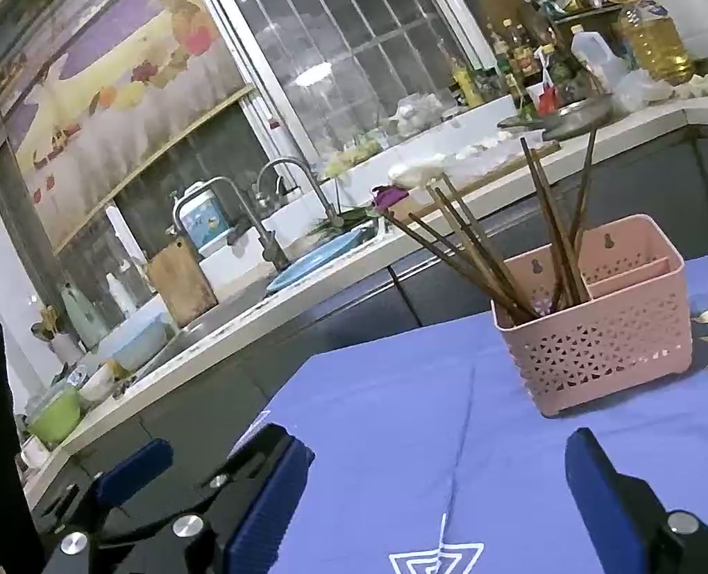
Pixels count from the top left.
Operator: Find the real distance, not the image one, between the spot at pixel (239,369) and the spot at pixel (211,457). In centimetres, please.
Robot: 27.6 centimetres
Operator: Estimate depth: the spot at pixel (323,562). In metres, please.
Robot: 0.333 metres
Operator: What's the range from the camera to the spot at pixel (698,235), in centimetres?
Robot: 74.8 centimetres
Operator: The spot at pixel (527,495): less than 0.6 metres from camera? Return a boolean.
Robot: true
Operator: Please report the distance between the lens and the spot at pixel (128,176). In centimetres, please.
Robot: 137.1 centimetres
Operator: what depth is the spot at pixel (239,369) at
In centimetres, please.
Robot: 90.7 centimetres
